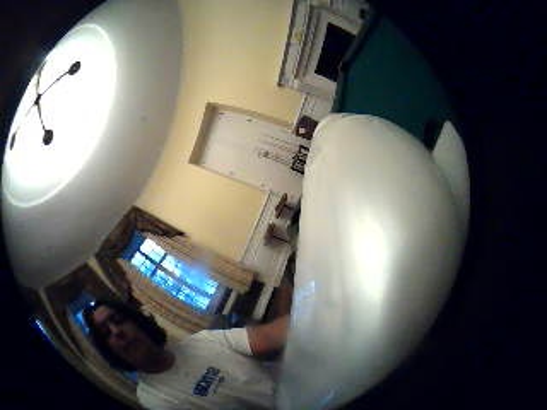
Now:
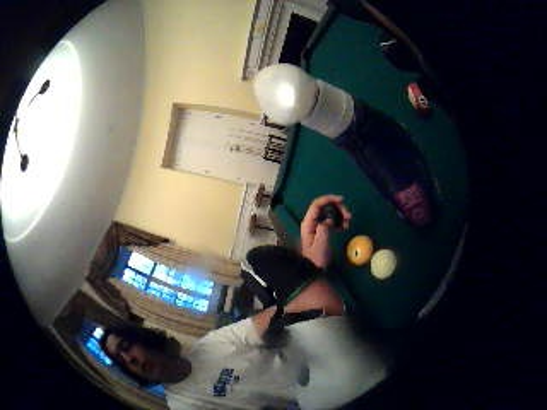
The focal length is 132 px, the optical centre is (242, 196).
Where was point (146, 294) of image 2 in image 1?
[150, 281]
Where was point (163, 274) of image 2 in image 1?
[171, 264]
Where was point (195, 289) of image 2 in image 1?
[199, 286]
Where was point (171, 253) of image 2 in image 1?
[183, 247]
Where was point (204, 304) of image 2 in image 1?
[204, 302]
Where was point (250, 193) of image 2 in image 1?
[271, 202]
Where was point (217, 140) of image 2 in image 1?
[247, 144]
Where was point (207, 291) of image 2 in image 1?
[210, 290]
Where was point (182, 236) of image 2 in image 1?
[196, 232]
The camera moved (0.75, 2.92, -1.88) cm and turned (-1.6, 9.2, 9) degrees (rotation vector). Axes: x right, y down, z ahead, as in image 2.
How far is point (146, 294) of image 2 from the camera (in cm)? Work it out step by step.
Same point in image 1: (150, 281)
Lens distortion: too large to triangulate
Depth ≈ 154.9 cm
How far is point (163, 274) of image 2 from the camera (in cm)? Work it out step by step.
Same point in image 1: (171, 264)
Lens distortion: too large to triangulate
Depth ≈ 237.4 cm
